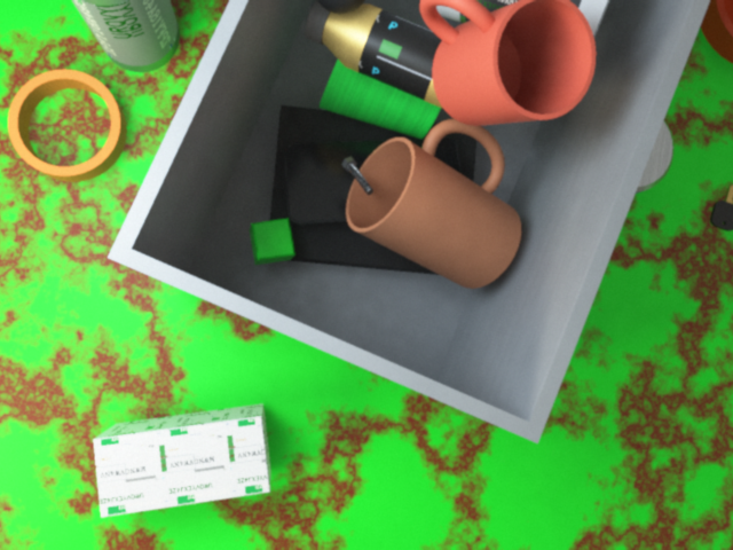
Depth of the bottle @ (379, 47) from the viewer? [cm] 43.6 cm
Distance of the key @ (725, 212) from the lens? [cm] 62.9 cm
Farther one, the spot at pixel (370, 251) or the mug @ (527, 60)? the spot at pixel (370, 251)
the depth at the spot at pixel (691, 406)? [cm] 61.5 cm
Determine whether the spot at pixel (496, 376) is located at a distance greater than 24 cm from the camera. yes
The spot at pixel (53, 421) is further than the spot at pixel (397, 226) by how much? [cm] 9.6 cm
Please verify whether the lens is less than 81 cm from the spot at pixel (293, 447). yes
